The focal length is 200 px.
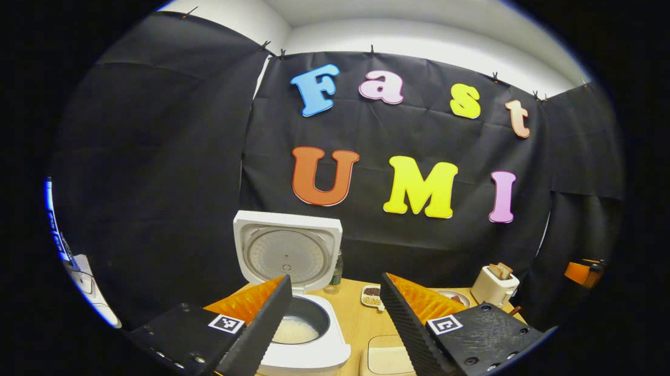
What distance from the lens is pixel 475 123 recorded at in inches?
28.83

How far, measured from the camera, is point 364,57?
0.83 metres

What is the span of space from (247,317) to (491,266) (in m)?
0.82

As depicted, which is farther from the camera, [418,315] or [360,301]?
[360,301]

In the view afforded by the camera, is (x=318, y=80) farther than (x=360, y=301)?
Yes

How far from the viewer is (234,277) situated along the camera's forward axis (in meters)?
0.86

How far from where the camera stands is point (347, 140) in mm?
880

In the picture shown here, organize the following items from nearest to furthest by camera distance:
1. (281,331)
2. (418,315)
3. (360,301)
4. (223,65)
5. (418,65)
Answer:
1. (418,315)
2. (281,331)
3. (360,301)
4. (223,65)
5. (418,65)

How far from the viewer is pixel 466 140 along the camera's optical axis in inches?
29.71

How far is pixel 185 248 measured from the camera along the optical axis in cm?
62.1

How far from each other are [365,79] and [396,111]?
0.26 meters

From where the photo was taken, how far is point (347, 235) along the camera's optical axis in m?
0.87

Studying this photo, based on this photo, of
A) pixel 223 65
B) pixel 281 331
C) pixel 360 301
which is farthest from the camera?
pixel 223 65

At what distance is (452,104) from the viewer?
2.454 ft

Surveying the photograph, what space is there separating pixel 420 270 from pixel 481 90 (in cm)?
114.7

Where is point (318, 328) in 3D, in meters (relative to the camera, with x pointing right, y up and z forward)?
(-0.047, -0.394, 0.358)

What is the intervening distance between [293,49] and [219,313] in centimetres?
137.5

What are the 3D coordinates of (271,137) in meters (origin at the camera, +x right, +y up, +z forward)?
(-0.324, 0.293, 0.927)

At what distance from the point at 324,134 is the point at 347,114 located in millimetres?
157

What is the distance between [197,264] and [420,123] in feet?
4.24

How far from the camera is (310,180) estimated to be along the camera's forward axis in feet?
2.98

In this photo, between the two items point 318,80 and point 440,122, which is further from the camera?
point 318,80

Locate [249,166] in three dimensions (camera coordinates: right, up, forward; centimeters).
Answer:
(-44.4, 12.7, 93.2)
